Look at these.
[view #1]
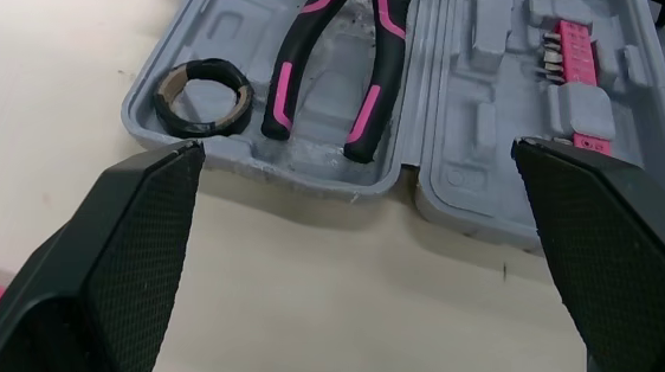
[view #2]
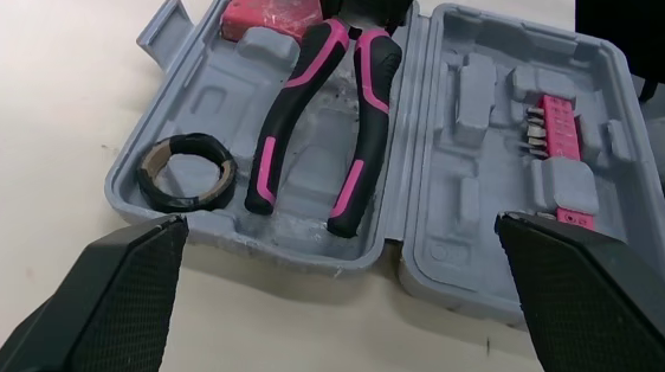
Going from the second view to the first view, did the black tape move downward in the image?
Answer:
no
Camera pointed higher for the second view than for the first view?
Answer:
yes
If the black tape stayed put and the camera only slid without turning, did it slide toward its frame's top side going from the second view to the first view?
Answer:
no
